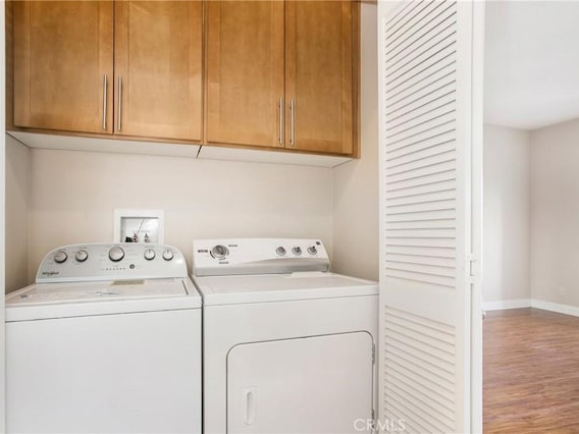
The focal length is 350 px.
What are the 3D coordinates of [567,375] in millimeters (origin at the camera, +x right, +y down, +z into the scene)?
(2204, 1258, 2852)

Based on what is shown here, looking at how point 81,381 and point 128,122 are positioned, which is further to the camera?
point 128,122

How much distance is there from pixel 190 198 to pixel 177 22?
0.86 metres

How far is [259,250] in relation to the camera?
1913 mm

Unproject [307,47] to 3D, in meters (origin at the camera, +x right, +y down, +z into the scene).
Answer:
(0.09, -0.88, 1.83)

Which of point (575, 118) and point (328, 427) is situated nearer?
point (328, 427)

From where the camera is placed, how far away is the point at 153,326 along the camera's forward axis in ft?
3.84

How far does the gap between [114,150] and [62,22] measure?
57 centimetres

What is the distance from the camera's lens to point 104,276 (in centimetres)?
162

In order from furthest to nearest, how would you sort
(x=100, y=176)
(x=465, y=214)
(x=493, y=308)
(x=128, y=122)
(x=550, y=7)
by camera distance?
(x=493, y=308) > (x=550, y=7) > (x=100, y=176) > (x=128, y=122) > (x=465, y=214)

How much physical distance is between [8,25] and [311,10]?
135 cm

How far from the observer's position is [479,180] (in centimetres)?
108

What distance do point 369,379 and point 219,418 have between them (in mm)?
623

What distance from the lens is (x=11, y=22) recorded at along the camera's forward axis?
4.57ft

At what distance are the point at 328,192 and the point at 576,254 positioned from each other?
3.87 m

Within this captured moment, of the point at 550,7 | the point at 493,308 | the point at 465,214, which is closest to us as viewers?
the point at 465,214

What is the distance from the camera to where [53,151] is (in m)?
1.75

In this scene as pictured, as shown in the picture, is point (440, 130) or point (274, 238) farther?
point (274, 238)

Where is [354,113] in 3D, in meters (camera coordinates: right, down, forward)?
(0.35, -0.56, 1.94)

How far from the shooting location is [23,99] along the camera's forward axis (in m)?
1.40

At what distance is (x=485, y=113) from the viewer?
14.0 feet

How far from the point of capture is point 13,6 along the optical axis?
1400 millimetres

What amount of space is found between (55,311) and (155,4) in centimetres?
134
